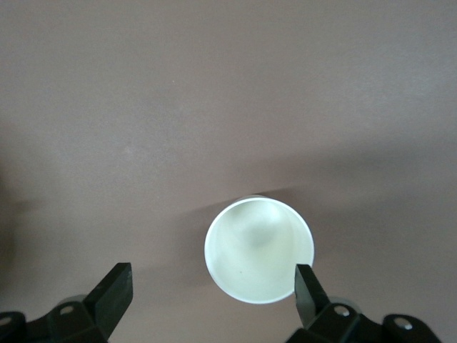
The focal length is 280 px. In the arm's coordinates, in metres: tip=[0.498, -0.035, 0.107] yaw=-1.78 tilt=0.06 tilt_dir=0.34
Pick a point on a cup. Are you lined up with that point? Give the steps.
Cup: at (258, 239)
Spot straight below the gripper: (220, 248)
Offset right in the image ≈ 0.033 m
Offset up in the image ≈ -0.007 m, ignoring height (the point only appears above the landing spot because of the viewpoint)
Image right, in the arm's axes = (cos(yaw), sin(yaw)) = (cos(-1.78), sin(-1.78)) = (-0.208, -0.978)
Image up, in the arm's axes = (-sin(yaw), cos(yaw)) = (0.978, -0.208)
Move = offset right × image right + offset up × image up = 0.033 × (-0.208, -0.978) + (-0.007) × (0.978, -0.208) = (-0.014, -0.031) m
Goal = tip + move = (0.498, -0.035) + (-0.014, -0.031) = (0.484, -0.066) m
Distance to move = √((-0.014)² + (-0.031)²) = 0.034 m
Lined up (within 0.02 m)? 0.034 ≥ 0.02, so no
